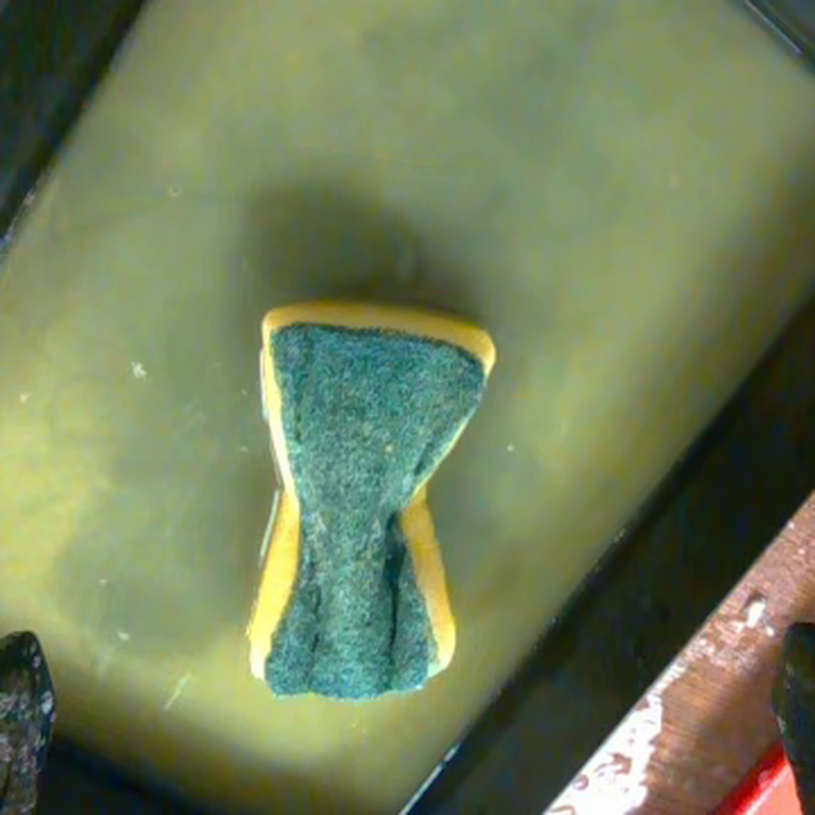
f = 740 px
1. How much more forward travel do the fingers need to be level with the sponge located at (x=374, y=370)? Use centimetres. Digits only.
7.8
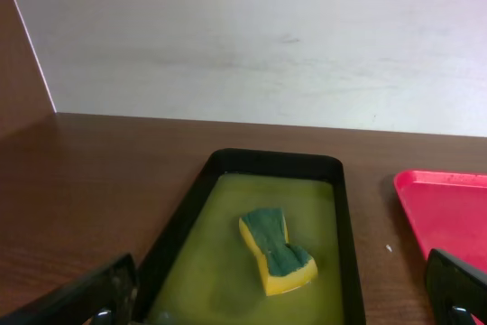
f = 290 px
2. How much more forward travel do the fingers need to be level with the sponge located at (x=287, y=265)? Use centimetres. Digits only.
13.3
